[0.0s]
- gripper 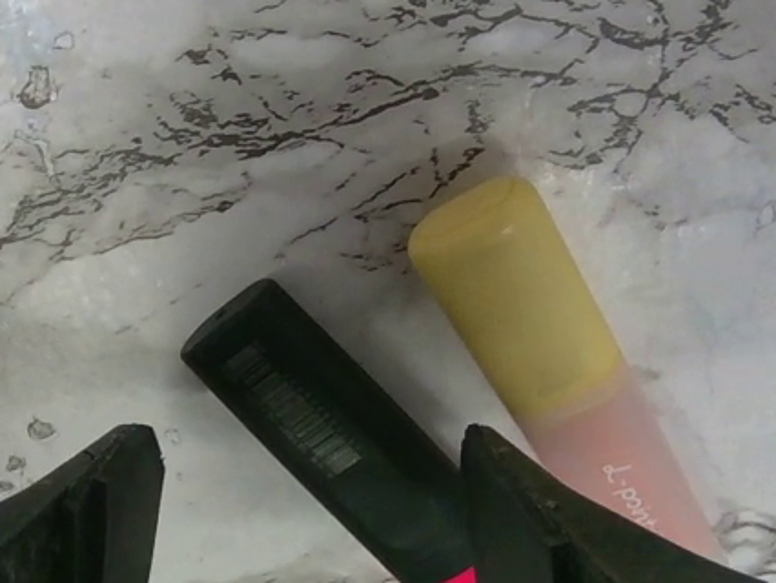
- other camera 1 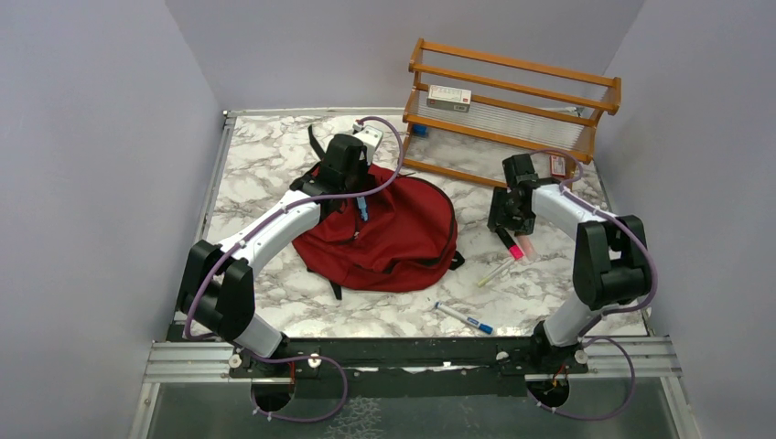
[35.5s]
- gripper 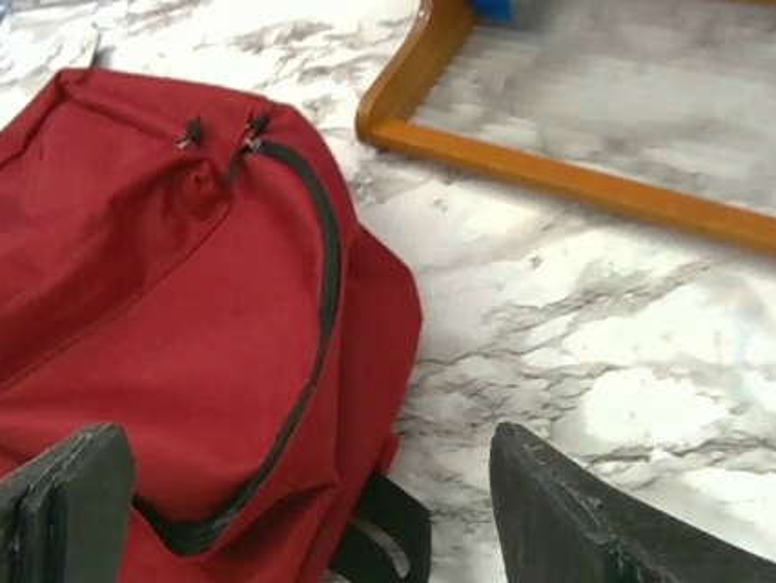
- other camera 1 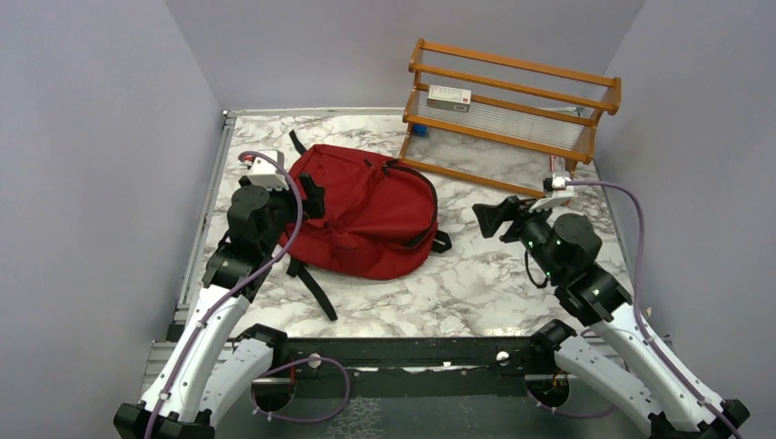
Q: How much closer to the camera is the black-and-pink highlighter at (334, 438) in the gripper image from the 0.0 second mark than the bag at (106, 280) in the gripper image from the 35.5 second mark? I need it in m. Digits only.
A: 0.296
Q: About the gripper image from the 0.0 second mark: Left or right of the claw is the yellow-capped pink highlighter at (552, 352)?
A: right
